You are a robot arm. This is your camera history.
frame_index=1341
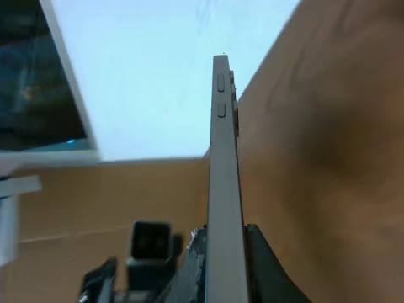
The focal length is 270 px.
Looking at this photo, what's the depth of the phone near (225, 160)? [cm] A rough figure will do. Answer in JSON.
{"answer_cm": 9}
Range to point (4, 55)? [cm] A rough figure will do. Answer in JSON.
{"answer_cm": 51}
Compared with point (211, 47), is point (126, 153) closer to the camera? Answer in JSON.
{"answer": false}
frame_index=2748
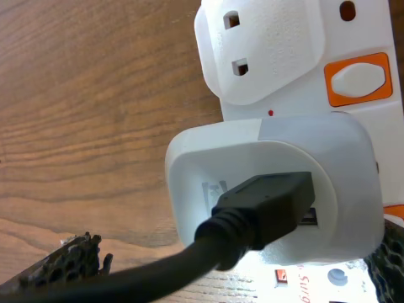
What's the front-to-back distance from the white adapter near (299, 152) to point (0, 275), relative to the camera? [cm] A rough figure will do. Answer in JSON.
{"answer_cm": 22}
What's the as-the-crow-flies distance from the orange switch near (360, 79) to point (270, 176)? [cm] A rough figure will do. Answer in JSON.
{"answer_cm": 5}
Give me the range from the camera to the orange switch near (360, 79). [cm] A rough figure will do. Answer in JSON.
{"answer_cm": 9}
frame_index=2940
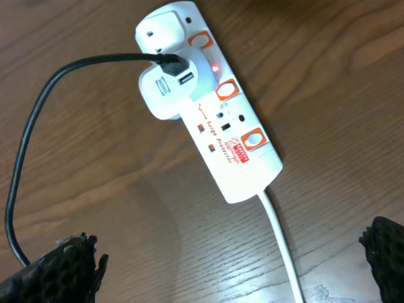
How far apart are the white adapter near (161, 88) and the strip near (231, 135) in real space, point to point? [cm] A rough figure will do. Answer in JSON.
{"answer_cm": 8}
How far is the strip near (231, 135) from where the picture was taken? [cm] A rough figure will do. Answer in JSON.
{"answer_cm": 26}
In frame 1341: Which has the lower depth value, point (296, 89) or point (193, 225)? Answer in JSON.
{"answer": "point (296, 89)"}
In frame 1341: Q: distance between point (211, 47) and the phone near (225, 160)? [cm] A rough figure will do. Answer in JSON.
{"answer_cm": 43}
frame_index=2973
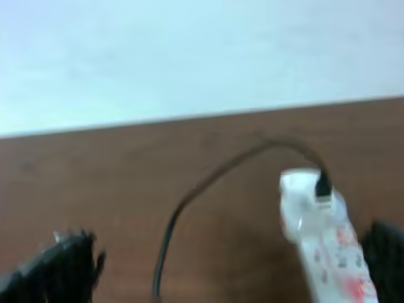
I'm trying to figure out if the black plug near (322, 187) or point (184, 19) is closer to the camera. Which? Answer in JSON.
{"answer": "black plug near (322, 187)"}
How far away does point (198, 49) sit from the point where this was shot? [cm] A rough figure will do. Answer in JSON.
{"answer_cm": 48}
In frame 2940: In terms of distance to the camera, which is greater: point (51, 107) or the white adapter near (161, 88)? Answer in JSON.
{"answer": "point (51, 107)"}
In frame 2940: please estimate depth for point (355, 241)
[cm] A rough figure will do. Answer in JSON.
{"answer_cm": 26}
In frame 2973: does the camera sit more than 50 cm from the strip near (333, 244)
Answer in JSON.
{"answer": false}
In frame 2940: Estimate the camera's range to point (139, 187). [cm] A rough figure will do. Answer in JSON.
{"answer_cm": 32}
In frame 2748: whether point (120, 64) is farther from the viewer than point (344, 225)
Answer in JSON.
{"answer": true}
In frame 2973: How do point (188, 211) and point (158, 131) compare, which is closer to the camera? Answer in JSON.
{"answer": "point (188, 211)"}
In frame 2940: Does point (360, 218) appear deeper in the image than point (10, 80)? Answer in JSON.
{"answer": false}
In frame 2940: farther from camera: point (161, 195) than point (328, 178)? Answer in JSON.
{"answer": true}
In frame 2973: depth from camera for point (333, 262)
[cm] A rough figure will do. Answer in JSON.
{"answer_cm": 27}
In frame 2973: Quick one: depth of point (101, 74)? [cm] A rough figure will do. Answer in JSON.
{"answer_cm": 52}
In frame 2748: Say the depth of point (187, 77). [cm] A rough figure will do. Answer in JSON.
{"answer_cm": 15}
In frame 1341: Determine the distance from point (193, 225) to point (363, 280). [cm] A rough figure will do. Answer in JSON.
{"answer_cm": 64}
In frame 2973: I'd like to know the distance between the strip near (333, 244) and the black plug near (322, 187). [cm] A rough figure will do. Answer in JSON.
{"answer_cm": 6}
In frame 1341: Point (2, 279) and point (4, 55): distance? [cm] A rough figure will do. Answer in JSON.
{"answer_cm": 53}
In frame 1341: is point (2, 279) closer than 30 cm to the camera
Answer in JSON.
{"answer": false}
